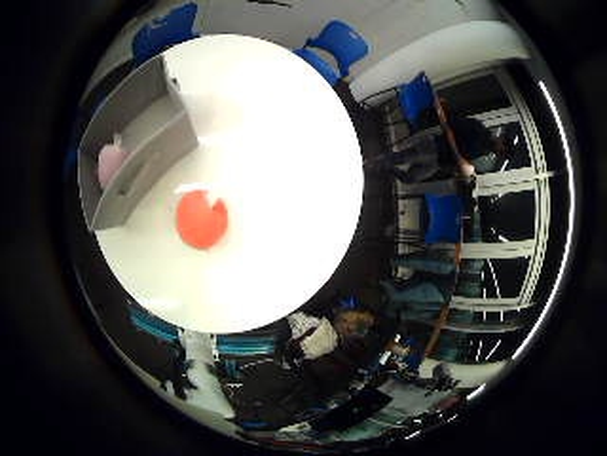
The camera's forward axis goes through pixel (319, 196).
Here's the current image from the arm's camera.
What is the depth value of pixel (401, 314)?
About 98.6 cm
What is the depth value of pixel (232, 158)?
About 32.8 cm
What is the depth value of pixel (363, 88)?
About 166.9 cm
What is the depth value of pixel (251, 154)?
About 35.8 cm
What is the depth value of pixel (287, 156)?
About 42.2 cm
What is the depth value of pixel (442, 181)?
About 184.1 cm
